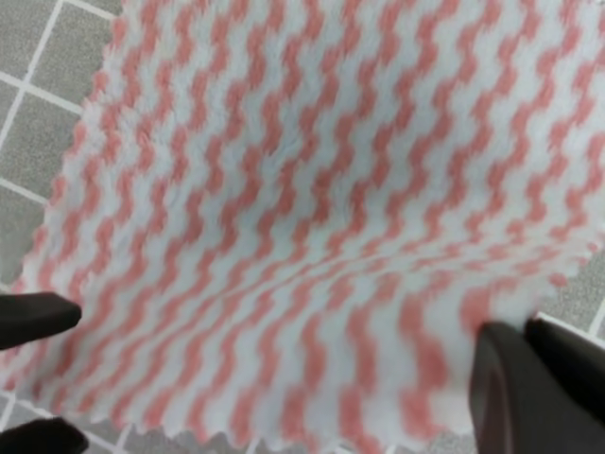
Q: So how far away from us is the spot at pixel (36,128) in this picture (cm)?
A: 22.7 cm
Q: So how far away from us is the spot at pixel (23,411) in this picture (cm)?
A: 23.0 cm
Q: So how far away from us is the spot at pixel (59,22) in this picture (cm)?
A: 22.7 cm
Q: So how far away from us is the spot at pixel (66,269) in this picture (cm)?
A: 18.6 cm
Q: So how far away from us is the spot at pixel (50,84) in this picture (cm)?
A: 22.7 cm
